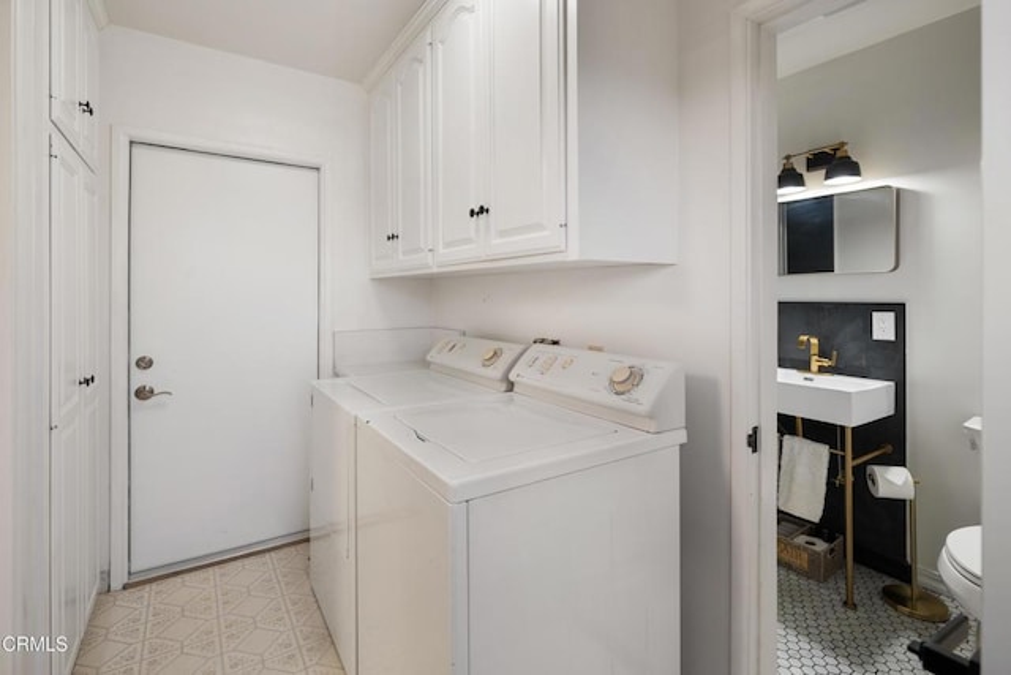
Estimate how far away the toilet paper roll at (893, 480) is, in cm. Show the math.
Endpoints: (866, 482), (914, 482)
Actual size ≈ 19.5 cm
Apparent size = 914 − 866 = 48 px
Focal length ≈ 500 px
Distance = focal length × actual size / apparent size = 500 × 19.5 / 48 = 203.1 cm
